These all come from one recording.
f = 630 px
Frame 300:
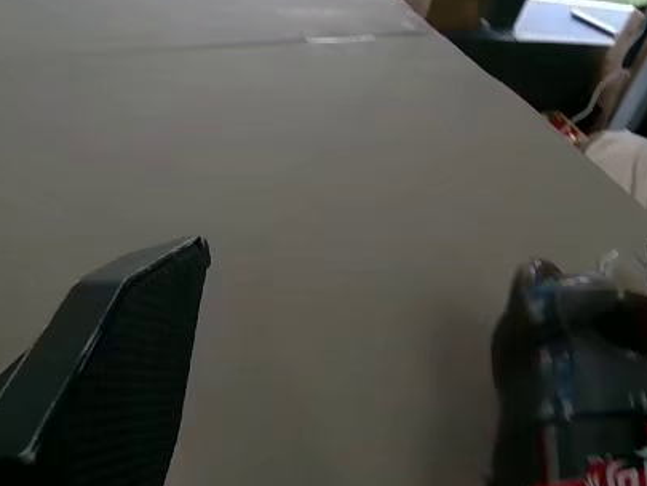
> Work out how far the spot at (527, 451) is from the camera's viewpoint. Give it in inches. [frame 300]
about 6.1 in
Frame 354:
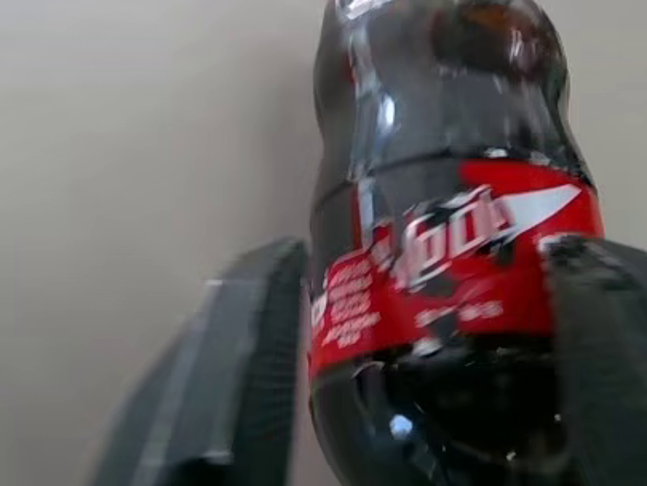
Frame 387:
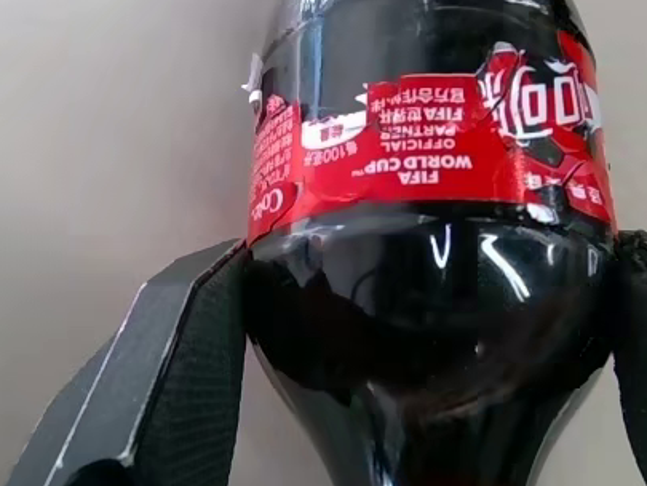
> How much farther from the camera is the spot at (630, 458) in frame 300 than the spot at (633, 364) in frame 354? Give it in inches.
2.9 in
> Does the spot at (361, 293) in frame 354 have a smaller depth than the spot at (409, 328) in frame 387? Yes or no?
no
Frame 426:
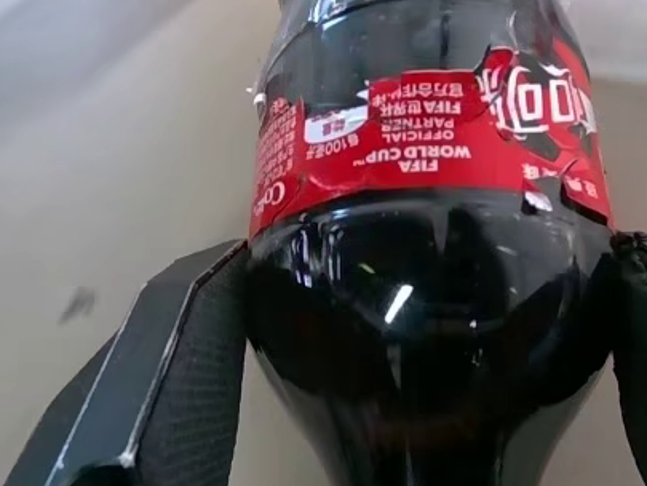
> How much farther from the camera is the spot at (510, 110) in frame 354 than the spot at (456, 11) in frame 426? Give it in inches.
1.0 in
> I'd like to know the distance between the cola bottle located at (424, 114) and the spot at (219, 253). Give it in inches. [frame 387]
about 1.4 in
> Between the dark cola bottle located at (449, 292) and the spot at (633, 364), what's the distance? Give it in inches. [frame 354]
about 1.2 in
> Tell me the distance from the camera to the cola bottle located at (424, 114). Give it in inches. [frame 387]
about 3.3 in
